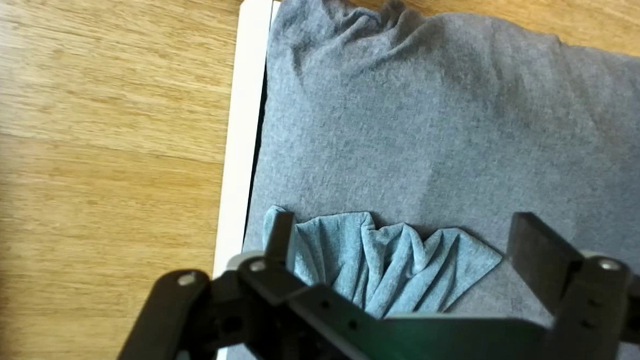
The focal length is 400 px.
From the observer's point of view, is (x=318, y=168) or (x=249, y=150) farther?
(x=249, y=150)

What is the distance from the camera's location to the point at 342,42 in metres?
0.69

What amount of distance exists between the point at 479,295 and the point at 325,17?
690 mm

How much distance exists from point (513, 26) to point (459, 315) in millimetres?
673

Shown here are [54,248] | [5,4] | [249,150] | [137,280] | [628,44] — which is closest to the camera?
[249,150]

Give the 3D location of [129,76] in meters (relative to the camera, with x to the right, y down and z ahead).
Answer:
(-0.490, -0.265, 1.036)

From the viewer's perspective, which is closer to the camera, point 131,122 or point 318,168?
point 318,168

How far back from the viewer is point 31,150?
3.434 ft

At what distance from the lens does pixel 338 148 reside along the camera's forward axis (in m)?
0.71

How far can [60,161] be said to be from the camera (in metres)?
1.07

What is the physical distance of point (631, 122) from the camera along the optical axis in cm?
83.0

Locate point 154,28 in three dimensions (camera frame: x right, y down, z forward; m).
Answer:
(-0.416, -0.380, 1.012)

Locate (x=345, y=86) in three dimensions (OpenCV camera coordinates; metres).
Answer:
(0.044, -0.160, 0.679)

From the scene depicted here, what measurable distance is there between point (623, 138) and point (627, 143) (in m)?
0.01

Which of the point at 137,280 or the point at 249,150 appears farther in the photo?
the point at 137,280

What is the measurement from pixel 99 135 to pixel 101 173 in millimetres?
106

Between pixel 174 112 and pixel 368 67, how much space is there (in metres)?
0.63

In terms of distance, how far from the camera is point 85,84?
3.343 ft

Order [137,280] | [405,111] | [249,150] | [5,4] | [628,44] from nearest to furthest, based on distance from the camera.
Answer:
1. [405,111]
2. [249,150]
3. [5,4]
4. [137,280]
5. [628,44]

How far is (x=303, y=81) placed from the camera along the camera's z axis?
0.68 m

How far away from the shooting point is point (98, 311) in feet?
4.10

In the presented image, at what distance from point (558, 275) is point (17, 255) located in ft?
4.53

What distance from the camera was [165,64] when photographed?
1.04 m
